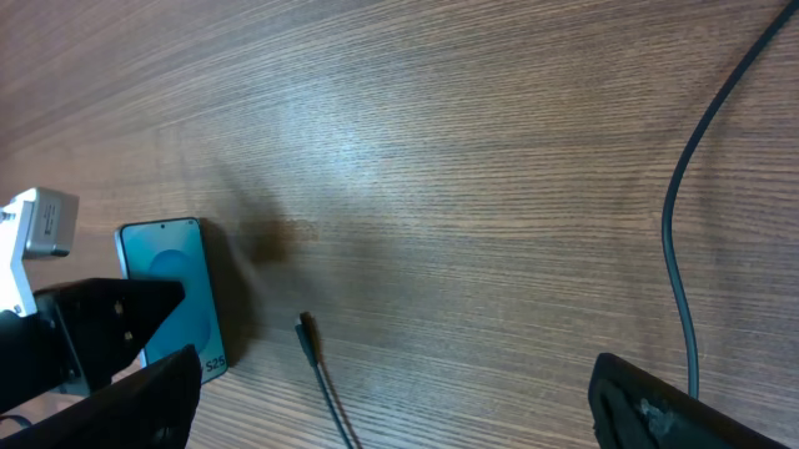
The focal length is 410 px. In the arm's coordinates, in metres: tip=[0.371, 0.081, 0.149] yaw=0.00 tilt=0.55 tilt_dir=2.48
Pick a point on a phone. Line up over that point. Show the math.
Phone: pixel (159, 245)
Going straight down, the gripper lands at: (515, 258)
Offset right in the image ≈ -0.280 m
Offset up in the image ≈ -0.009 m (as if seen from straight overhead; perspective puts the point's pixel above the landing spot)
Image right, in the arm's axes = (cos(yaw), sin(yaw)) = (cos(0.00), sin(0.00)) = (1.000, 0.000)
Image up, in the arm's axes = (-sin(yaw), cos(yaw)) = (0.000, 1.000)
Move = offset right * image right + offset up * image up = -0.280 * (1.000, 0.000) + (-0.009) * (0.000, 1.000) = (-0.280, -0.009) m
Goal = tip + move = (0.371, 0.081) + (-0.280, -0.009) = (0.091, 0.072) m
Distance to move = sqrt((-0.280)^2 + (-0.009)^2) = 0.280 m
Lined up to begin with (within 0.02 m)? 0.280 >= 0.02, so no
